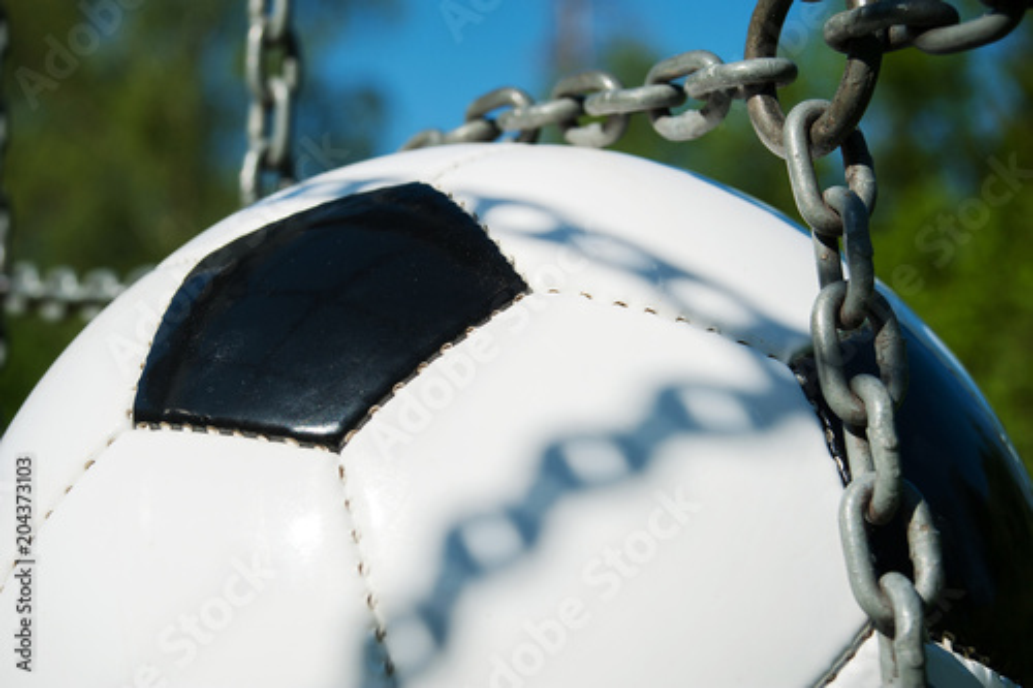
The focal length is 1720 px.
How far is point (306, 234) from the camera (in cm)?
30.9
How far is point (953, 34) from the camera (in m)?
0.24
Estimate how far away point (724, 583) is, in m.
0.27
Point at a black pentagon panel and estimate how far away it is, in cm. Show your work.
Position in the image: (321, 317)
Opposite edges: (135, 403), (486, 238)
Span in the image = √((486 - 135)² + (403 - 238)²) = 388 px
Physical span ≈ 6.6 cm
Distance from the camera = focal length · physical span / span in the image = 1720 · 6.6 / 388 = 29.3 cm
